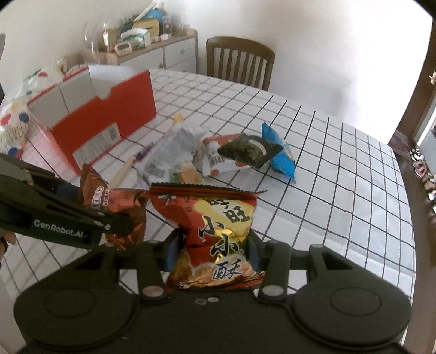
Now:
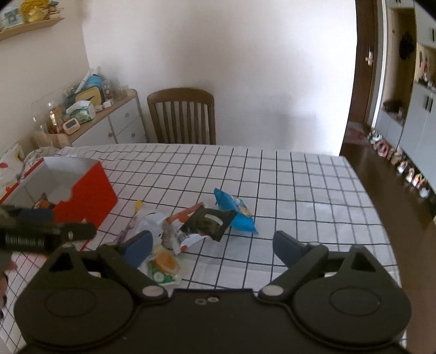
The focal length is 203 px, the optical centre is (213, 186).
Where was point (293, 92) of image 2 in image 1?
[355, 76]
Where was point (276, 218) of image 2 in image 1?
[317, 175]
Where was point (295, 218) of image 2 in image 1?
[335, 182]
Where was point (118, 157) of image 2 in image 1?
[167, 80]
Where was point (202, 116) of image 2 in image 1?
[259, 70]
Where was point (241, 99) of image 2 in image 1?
[301, 66]
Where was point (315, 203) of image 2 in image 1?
[357, 176]
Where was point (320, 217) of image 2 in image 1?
[359, 191]
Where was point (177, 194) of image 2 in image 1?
[221, 123]
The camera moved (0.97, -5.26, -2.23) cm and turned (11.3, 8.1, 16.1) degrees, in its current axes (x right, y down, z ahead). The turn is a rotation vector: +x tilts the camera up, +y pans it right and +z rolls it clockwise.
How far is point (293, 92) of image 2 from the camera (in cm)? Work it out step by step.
Match in image 1: (355, 76)
Lens distortion: too large to triangulate
Estimated depth: about 91.4 cm
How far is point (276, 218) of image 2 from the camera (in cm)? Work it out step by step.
Match in image 1: (317, 175)
Lens distortion: too large to triangulate
Estimated depth: about 33.4 cm
